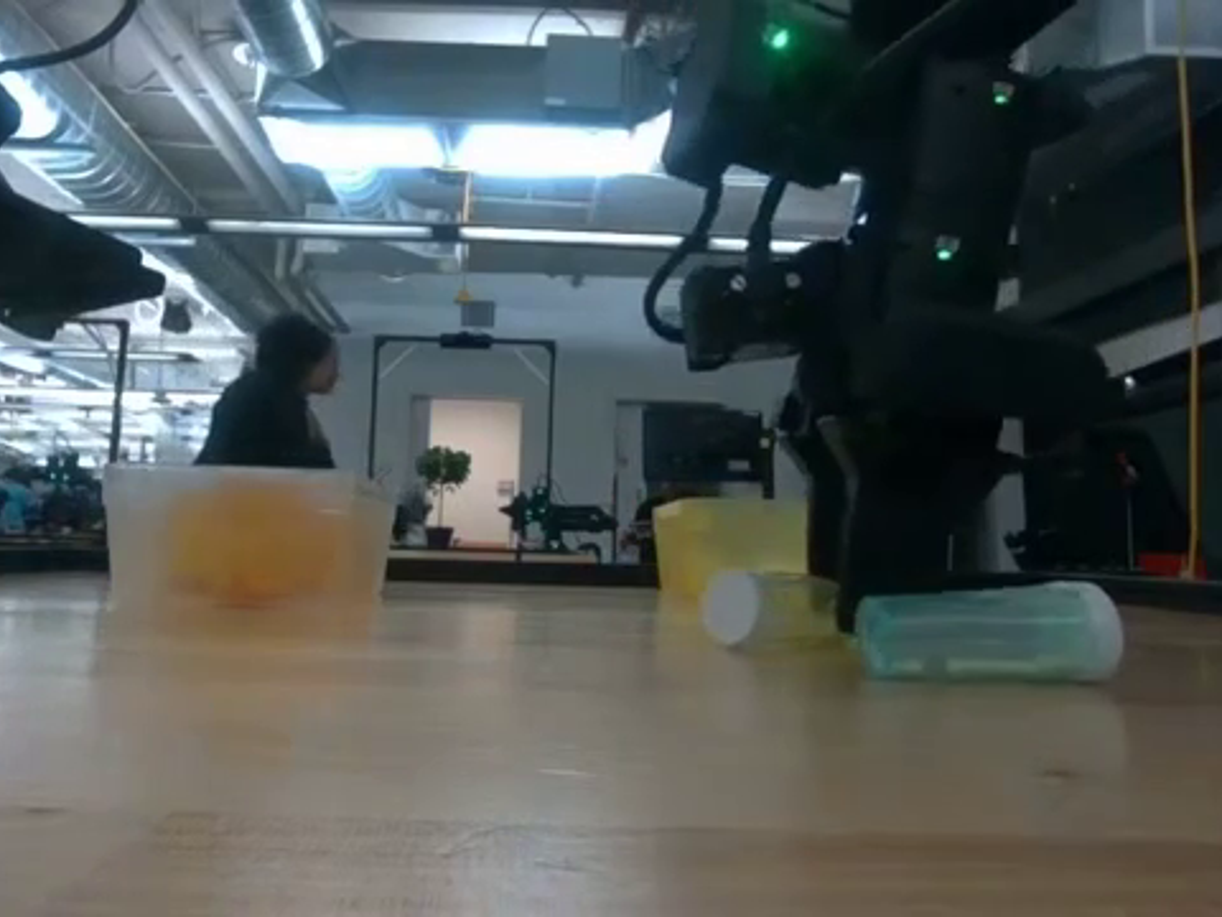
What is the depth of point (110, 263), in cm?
37.1
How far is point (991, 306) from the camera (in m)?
0.297
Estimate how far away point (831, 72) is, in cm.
28.0
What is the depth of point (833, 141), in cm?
29.0
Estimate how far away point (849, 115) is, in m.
0.284
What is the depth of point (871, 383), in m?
0.230
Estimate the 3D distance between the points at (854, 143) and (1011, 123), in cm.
5.3
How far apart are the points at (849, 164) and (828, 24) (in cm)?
4.9
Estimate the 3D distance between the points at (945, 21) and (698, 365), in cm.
15.6
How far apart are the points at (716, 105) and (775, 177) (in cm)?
4.2
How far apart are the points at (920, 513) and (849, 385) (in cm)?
6.1
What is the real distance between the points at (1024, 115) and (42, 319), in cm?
44.0
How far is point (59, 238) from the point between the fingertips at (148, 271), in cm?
4.0
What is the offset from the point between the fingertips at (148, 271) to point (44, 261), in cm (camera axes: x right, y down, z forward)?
-3.0, 0.3, -3.3
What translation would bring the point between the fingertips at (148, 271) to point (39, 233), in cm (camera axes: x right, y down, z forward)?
-3.3, -0.9, -3.2
